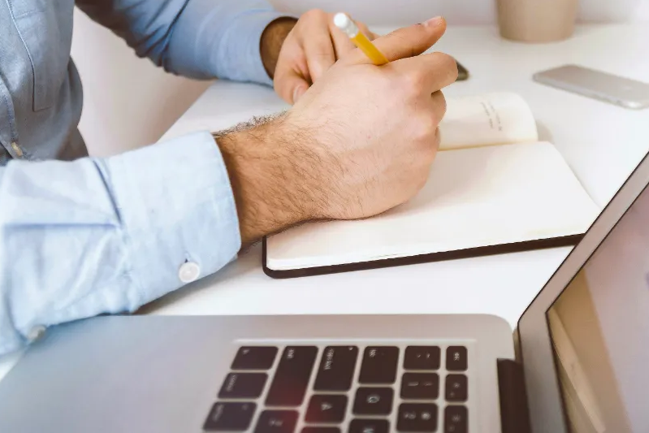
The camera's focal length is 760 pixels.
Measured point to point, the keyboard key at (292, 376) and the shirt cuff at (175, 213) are 132 millimeters apart.
